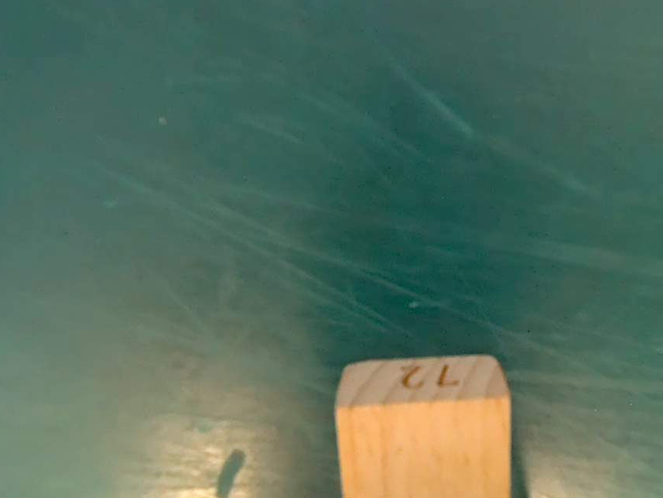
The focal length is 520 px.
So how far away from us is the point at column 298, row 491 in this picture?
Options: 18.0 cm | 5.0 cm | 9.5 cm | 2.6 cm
9.5 cm
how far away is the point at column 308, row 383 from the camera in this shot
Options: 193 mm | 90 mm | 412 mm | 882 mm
90 mm
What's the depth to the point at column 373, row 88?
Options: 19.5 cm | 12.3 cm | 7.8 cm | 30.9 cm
7.8 cm
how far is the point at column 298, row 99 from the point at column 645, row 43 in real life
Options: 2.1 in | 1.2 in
2.1 in
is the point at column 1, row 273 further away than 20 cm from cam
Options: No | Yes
No
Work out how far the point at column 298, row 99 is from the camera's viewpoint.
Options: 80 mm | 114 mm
80 mm
